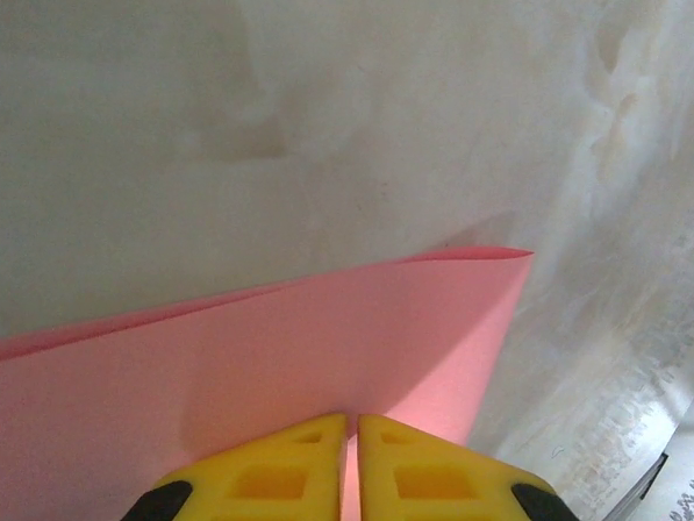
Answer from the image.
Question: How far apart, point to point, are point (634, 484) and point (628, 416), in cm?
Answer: 27.8 centimeters

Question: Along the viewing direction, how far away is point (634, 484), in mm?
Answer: 499 millimeters

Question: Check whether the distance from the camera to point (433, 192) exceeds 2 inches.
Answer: yes

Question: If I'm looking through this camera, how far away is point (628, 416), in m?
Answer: 0.302 meters

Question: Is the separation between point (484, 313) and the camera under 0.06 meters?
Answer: no

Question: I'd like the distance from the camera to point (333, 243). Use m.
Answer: 0.071 meters

